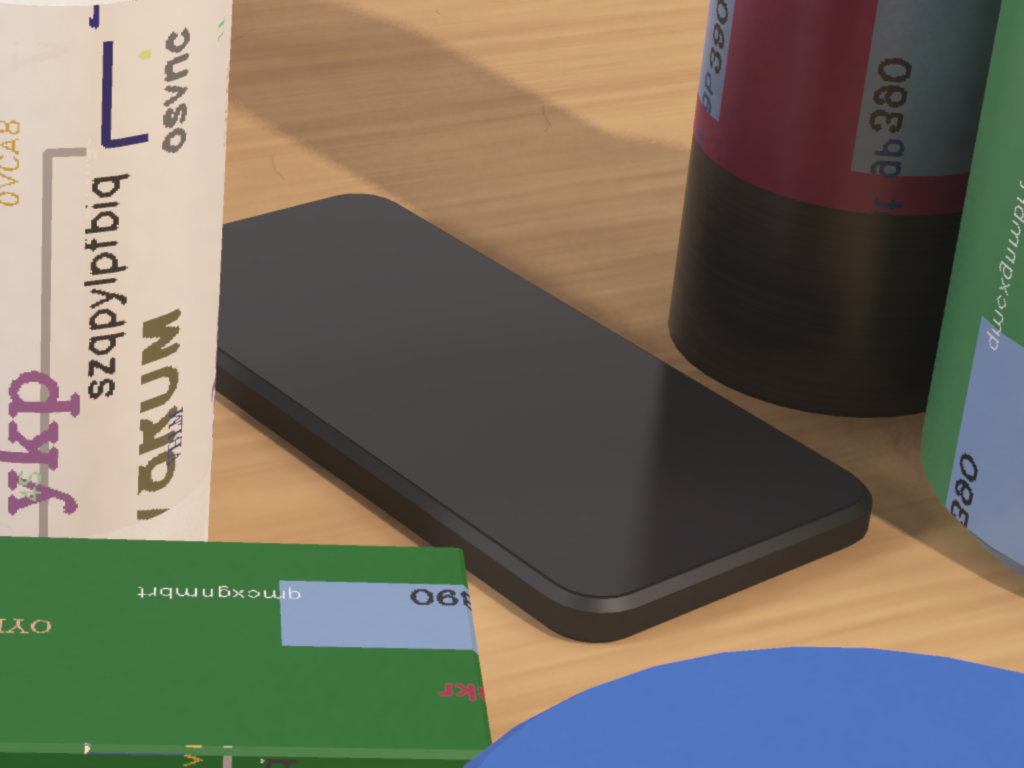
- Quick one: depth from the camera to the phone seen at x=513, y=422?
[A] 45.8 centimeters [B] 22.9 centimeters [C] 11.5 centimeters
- A
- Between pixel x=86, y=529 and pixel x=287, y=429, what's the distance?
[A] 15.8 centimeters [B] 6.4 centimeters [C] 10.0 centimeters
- B
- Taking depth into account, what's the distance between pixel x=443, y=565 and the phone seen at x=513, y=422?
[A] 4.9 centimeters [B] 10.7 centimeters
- B
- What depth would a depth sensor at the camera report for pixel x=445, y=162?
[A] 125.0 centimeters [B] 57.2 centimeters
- B
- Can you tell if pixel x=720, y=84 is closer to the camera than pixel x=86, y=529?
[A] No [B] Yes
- A
